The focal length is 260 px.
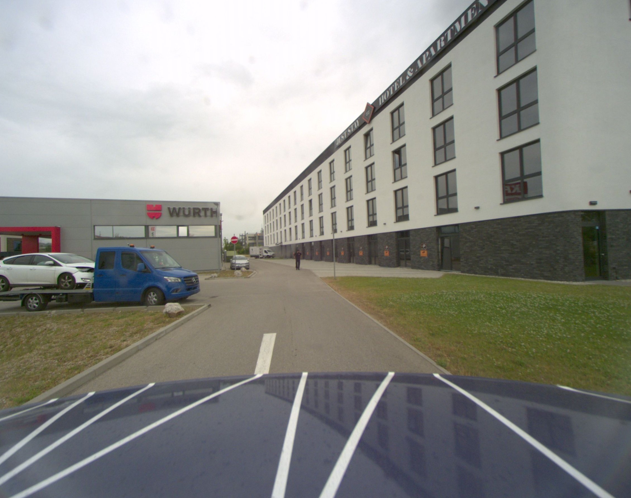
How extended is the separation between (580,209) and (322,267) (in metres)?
17.5

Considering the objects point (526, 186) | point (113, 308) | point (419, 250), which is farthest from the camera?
point (419, 250)

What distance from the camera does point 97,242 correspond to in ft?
67.7

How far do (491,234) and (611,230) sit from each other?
396 centimetres

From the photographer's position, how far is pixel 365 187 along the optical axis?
24421 millimetres

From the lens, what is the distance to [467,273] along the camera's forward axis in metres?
14.7

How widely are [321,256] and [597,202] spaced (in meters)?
27.4

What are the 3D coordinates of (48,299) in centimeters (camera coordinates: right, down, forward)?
(-987, 188, 907)

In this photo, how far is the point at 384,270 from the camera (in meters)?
19.6

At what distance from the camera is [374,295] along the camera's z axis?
9.68 m

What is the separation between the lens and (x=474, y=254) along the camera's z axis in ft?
46.7

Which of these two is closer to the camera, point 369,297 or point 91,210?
point 369,297

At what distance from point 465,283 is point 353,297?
5649 millimetres

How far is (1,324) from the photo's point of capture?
7.97m

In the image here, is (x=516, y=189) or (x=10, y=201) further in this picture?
(x=10, y=201)

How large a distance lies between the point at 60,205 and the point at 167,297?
64.7ft

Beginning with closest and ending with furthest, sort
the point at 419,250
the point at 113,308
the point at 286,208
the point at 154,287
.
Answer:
the point at 154,287 < the point at 113,308 < the point at 419,250 < the point at 286,208

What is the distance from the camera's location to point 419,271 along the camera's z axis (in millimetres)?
18090

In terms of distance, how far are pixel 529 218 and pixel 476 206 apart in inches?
106

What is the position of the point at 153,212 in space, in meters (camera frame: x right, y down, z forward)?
(-14.43, -3.21, 22.10)

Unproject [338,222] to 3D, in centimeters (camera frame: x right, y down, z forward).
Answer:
(267, -317, 3016)

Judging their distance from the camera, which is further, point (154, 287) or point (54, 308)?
point (54, 308)

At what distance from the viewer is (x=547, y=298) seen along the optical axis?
8.06 metres
